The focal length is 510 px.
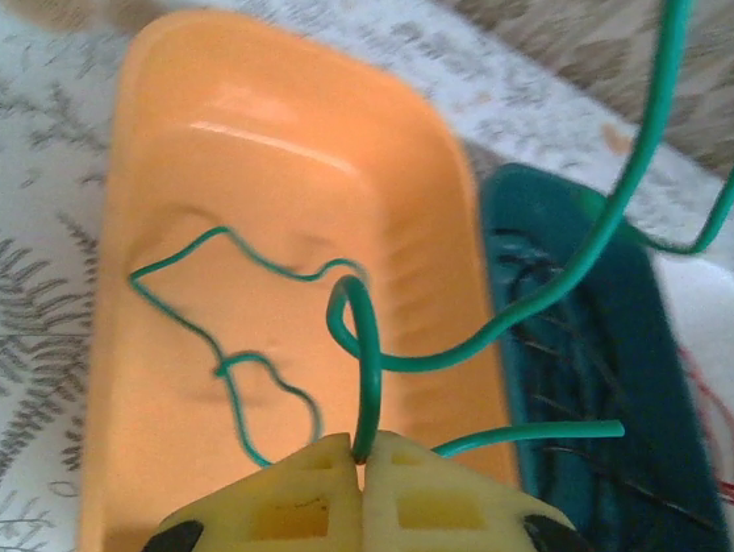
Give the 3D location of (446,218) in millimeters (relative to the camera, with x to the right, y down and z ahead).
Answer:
(40, -29, 260)

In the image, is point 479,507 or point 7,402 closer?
point 479,507

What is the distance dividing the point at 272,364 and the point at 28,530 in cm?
10.6

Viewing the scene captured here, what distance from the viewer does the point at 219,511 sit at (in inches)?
2.60

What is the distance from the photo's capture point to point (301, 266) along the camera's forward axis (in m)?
0.257

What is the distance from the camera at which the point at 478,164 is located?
0.379 m

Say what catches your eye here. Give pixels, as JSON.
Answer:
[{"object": "green cable", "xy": [372, 368]}]

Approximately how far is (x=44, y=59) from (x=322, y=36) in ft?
0.548

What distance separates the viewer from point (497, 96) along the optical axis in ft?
1.395

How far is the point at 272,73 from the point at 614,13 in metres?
0.372

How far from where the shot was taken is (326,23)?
0.332 m

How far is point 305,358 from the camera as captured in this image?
242mm

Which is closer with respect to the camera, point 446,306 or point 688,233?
point 446,306

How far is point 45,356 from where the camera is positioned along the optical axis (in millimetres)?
184

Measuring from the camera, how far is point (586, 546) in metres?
0.059

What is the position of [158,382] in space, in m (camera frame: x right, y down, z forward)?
(-0.083, 0.042, 0.201)

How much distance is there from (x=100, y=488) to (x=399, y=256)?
188 mm

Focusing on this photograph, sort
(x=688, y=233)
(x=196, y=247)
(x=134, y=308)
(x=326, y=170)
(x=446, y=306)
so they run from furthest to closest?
(x=688, y=233) → (x=326, y=170) → (x=446, y=306) → (x=196, y=247) → (x=134, y=308)
